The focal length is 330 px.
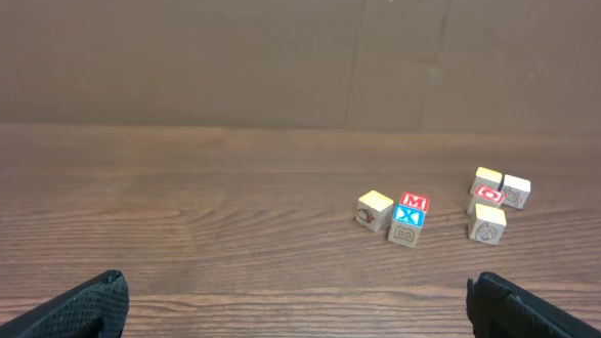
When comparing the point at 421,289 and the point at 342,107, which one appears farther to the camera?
the point at 342,107

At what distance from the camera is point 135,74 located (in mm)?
568

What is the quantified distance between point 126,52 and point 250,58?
206 mm

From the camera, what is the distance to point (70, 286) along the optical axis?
28.5cm

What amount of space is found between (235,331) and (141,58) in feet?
1.585

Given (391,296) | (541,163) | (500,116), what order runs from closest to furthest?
(391,296), (541,163), (500,116)

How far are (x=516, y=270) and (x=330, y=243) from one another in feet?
0.627

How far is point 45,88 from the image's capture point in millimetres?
570

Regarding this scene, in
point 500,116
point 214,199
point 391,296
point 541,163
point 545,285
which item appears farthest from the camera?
point 500,116

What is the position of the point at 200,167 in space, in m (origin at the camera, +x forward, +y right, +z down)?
(0.474, -0.144, -0.002)

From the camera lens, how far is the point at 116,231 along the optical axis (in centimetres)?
34.9

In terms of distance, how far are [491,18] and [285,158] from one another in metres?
0.427

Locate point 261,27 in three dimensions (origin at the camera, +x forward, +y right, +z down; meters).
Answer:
(0.545, -0.064, -0.232)

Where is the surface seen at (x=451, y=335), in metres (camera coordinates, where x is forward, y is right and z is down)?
(0.271, 0.123, 0.136)

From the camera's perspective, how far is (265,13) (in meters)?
0.536

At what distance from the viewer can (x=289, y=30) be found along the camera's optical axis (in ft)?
1.804

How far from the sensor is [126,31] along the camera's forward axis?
535mm

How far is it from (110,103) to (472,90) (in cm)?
66.7

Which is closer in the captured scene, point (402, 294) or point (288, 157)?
point (402, 294)

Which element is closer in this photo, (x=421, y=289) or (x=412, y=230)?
(x=421, y=289)

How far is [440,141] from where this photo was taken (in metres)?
0.611

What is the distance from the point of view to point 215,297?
28.6 centimetres

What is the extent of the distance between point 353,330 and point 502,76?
569 millimetres
